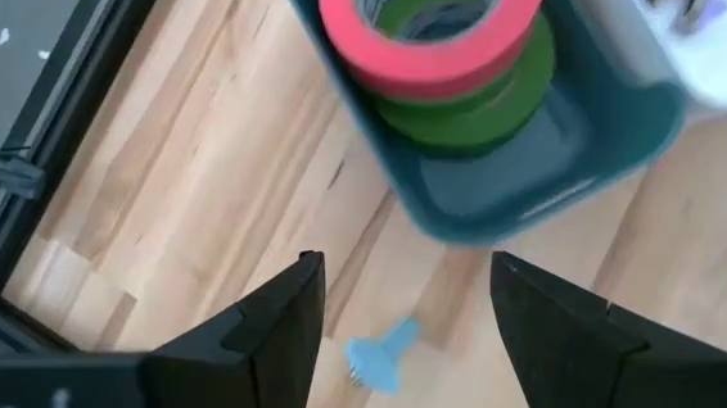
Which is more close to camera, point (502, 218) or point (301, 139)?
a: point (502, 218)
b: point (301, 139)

a

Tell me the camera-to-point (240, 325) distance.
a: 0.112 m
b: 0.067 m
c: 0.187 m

b

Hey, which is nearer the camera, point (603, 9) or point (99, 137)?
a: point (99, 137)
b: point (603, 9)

b

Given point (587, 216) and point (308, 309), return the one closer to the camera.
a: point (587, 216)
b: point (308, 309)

b

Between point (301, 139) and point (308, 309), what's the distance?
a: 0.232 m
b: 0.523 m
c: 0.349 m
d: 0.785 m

a

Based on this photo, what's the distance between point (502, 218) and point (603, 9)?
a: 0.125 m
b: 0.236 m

a

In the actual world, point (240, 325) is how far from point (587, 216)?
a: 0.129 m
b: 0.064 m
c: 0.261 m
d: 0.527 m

c

